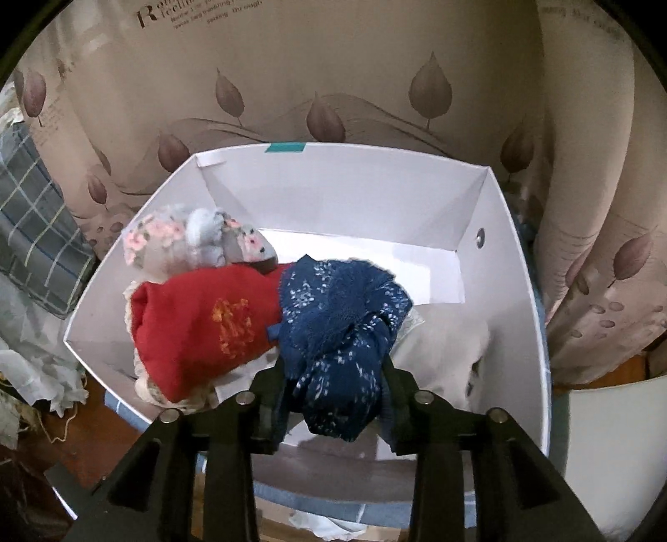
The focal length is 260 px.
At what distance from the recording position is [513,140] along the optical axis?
25.2cm

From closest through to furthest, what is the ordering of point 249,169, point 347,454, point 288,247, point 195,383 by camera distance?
point 195,383, point 347,454, point 249,169, point 288,247

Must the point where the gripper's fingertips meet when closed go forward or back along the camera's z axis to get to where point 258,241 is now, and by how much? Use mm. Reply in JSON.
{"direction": "forward", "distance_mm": 37}

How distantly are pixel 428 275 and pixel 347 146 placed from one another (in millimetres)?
151

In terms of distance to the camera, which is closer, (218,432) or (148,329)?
(218,432)

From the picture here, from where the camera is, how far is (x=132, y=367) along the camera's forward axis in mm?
172

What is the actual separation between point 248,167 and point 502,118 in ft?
1.050

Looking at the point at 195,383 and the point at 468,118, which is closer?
the point at 195,383

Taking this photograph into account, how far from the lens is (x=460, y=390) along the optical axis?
115mm

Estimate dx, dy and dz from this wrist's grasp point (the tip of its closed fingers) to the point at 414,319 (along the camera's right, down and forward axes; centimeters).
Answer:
(5.3, -1.2, 3.2)

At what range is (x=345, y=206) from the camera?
254 mm

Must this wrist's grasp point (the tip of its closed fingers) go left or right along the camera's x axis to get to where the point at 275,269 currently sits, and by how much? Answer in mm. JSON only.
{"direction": "left", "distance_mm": 39}

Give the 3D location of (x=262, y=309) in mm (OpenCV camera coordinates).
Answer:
(-40, 15, 143)

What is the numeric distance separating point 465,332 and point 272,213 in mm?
235

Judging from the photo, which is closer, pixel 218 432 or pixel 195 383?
pixel 218 432

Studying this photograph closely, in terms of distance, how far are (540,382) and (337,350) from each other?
96mm

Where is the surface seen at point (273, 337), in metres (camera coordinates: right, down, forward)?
(-0.035, 0.032, 0.147)

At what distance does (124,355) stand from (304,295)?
192 mm

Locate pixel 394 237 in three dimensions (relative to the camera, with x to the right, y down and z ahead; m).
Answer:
(0.068, -0.050, 0.274)

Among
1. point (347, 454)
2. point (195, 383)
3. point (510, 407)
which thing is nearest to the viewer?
point (510, 407)

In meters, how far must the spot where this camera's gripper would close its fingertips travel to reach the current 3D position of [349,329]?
0.035

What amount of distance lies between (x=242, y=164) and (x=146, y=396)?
8.80 inches

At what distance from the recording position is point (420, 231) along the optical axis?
0.256 m

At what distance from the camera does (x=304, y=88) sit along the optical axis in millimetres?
277

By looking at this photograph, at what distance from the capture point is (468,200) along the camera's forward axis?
0.680 ft

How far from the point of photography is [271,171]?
0.234m

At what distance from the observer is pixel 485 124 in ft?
0.801
